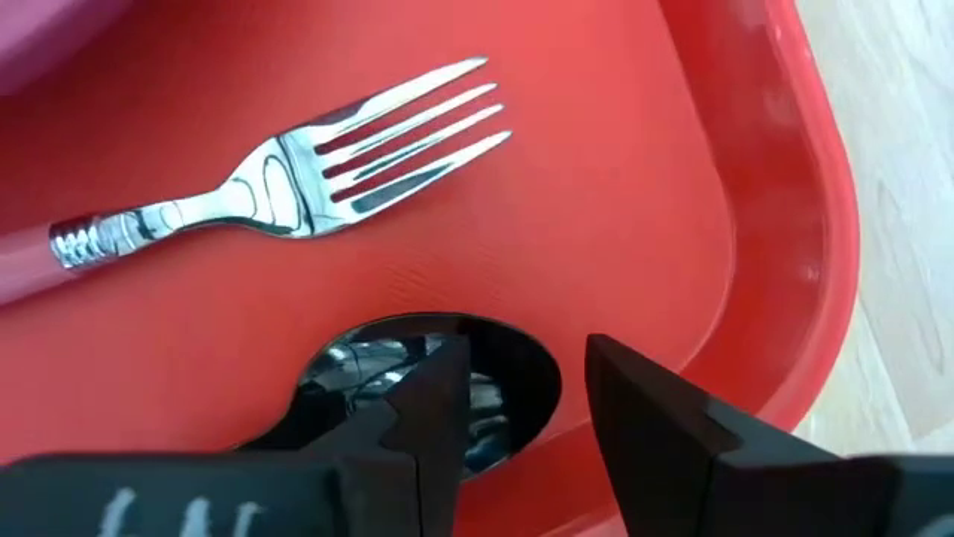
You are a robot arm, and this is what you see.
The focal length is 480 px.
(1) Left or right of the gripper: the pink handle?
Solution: left
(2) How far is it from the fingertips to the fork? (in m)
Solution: 0.071
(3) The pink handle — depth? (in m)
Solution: 0.104
